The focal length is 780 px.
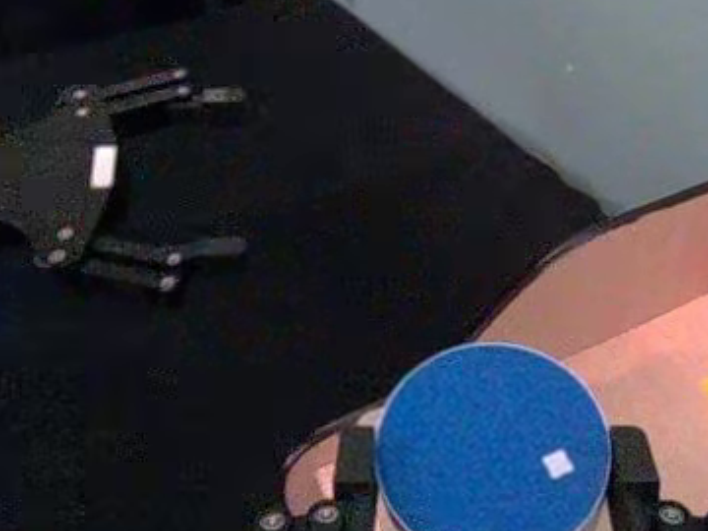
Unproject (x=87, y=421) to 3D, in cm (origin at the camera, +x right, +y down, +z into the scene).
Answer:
(-12.8, 7.5, 40.2)

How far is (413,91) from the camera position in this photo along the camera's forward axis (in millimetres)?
626

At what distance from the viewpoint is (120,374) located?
1.391ft

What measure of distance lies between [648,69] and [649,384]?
20.9cm

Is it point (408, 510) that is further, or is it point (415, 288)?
point (415, 288)

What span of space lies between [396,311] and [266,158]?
0.193 meters

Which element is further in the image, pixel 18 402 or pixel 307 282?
pixel 307 282

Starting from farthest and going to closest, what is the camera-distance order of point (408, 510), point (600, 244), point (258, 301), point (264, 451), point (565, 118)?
point (565, 118) → point (258, 301) → point (264, 451) → point (600, 244) → point (408, 510)

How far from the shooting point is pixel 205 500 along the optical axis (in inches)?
14.18

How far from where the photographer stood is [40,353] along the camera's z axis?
1.457 ft

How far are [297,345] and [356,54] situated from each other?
35.0 cm

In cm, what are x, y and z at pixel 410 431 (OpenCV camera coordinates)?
(1.1, 3.3, 15.6)

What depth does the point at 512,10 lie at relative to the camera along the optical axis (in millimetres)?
505

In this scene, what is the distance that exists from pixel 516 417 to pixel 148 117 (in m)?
0.251

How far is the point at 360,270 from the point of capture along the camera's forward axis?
18.34 inches

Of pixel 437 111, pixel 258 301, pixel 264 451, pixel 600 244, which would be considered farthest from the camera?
pixel 437 111

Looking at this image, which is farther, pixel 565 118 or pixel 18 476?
pixel 565 118

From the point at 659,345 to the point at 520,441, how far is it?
15.7 centimetres

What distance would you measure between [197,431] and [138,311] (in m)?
0.100

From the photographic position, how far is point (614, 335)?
0.289 m

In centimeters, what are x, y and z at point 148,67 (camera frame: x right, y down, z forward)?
(-18.1, -17.7, 70.8)

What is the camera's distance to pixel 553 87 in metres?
0.494

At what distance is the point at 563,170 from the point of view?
0.521 metres
